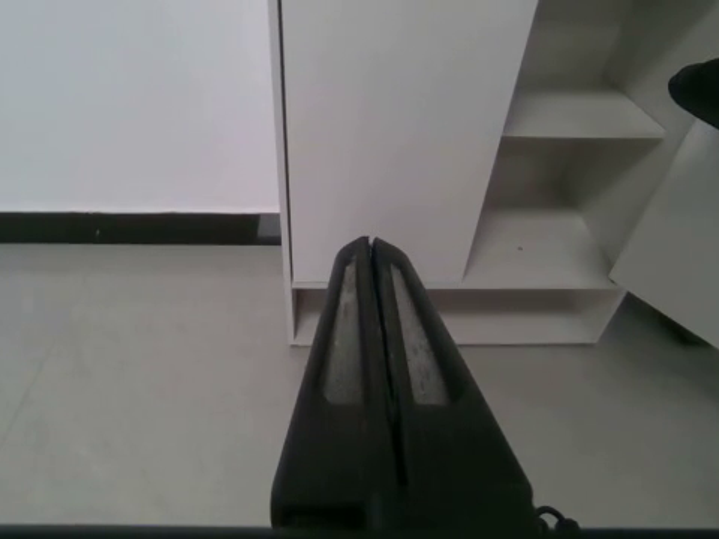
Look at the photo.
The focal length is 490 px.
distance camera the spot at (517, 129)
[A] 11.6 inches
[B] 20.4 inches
[B] 20.4 inches

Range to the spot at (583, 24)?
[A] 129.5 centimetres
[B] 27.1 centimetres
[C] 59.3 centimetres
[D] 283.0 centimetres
[C] 59.3 centimetres

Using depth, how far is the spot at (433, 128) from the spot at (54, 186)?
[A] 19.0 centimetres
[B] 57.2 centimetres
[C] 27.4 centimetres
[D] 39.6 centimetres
[B] 57.2 centimetres

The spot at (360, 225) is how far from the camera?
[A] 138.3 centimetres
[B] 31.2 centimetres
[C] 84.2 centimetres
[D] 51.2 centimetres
[D] 51.2 centimetres

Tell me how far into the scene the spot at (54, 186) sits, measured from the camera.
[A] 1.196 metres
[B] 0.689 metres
[B] 0.689 metres

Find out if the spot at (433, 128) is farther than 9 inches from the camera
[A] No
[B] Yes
[B] Yes

